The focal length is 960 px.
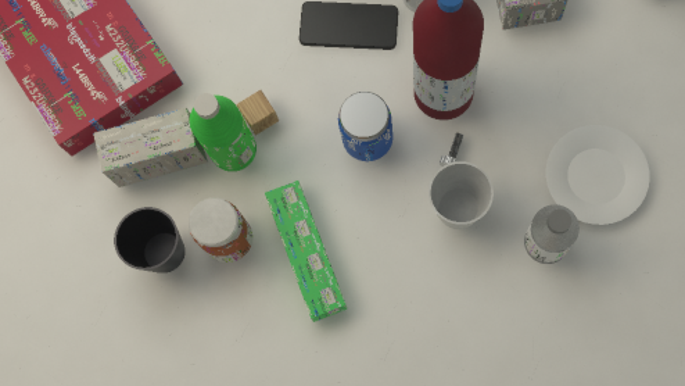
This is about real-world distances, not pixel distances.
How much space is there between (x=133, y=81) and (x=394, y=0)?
0.400 m

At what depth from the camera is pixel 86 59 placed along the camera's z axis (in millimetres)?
1403

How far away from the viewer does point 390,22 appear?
4.702 feet

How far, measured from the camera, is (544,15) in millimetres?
1398

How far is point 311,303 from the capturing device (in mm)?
1306

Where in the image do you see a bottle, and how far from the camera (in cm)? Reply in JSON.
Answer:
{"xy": [551, 233], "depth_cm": 122.6}

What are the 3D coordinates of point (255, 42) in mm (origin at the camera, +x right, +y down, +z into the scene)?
(-128, -224, 1450)

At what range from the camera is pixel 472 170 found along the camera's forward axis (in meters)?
1.298

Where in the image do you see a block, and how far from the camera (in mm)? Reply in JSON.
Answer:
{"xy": [258, 113], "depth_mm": 1377}

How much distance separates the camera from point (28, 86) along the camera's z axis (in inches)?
55.08

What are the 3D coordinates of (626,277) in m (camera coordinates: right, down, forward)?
(0.394, 0.117, 1.318)

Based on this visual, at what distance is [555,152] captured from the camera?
1.358 metres

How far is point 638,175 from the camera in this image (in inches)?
52.82

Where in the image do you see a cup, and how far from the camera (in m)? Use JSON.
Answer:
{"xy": [461, 193], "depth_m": 1.362}
